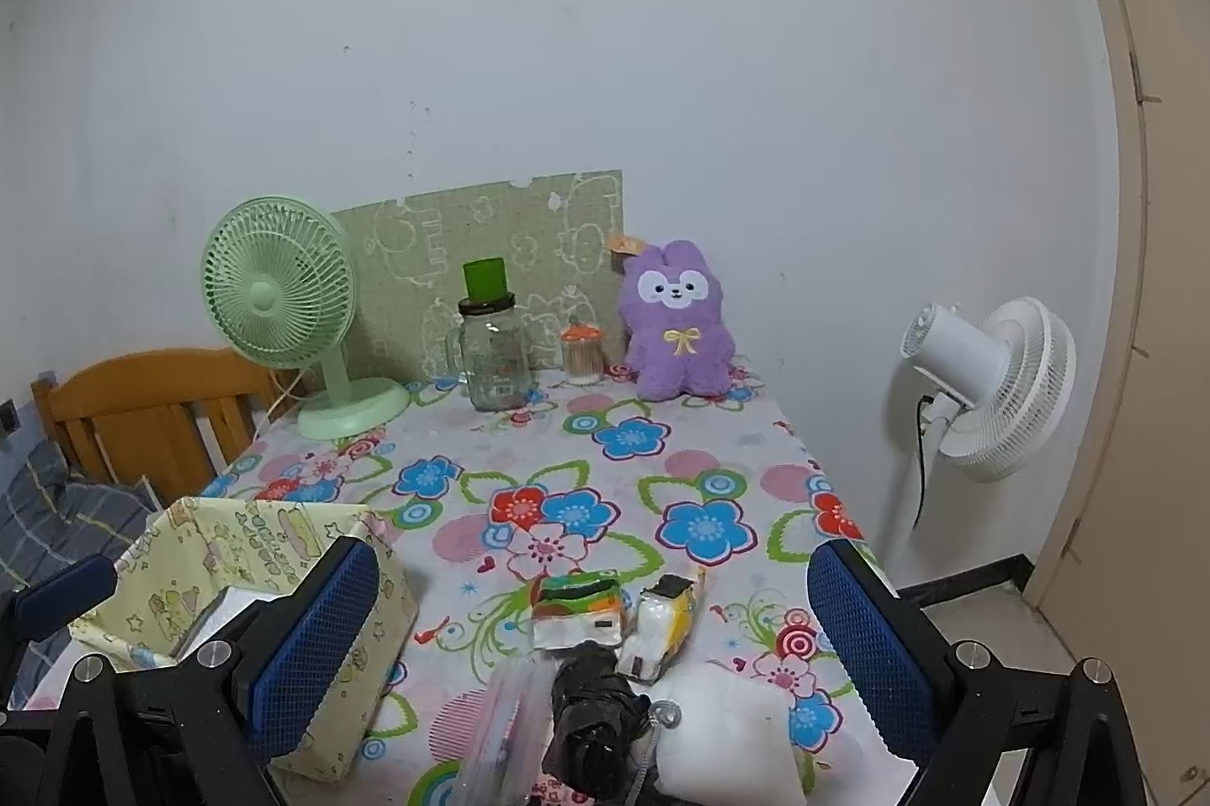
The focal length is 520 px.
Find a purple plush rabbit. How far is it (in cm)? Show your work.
Location: (681, 347)
Opposite edges: (627, 326), (720, 315)
Apparent span = √((720 − 627)² + (326 − 315)²) = 94 px
Physical span ≈ 11.9 cm
Distance from the camera = focal length × physical span ÷ apparent span = 520 × 11.9 ÷ 94 = 65.8 cm
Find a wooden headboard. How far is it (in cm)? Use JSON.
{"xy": [149, 393], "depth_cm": 75.9}
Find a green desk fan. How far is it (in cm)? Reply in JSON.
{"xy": [280, 279], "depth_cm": 49.6}
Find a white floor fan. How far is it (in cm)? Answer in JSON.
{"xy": [1005, 374], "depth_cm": 55.2}
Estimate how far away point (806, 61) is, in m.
0.592
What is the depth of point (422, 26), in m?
0.575
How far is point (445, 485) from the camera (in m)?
0.501
